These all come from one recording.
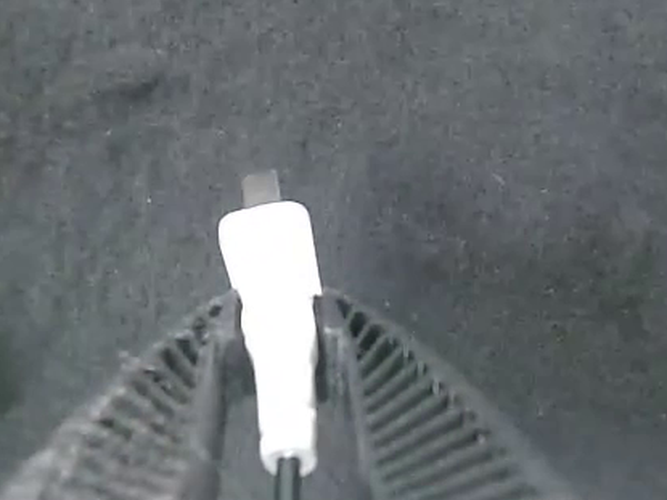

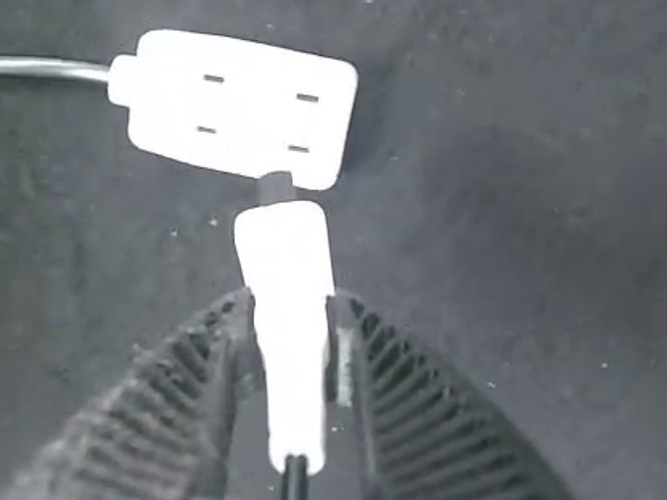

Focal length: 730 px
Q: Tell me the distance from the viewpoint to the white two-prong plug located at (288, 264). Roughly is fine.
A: 13 cm.
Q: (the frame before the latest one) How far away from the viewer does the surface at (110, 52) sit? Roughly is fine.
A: 17 cm.
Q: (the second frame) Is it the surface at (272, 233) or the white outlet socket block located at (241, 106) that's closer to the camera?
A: The surface at (272, 233).
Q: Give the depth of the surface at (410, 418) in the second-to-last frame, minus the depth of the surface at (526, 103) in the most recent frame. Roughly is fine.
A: -9 cm.
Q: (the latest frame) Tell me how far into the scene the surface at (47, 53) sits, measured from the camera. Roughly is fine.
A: 18 cm.
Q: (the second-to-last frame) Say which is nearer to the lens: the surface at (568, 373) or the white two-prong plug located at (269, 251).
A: The white two-prong plug located at (269, 251).
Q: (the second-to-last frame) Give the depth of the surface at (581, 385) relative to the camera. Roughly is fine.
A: 17 cm.
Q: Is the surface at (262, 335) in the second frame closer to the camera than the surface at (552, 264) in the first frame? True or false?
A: True.
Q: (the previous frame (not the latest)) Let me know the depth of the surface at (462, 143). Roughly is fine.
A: 18 cm.
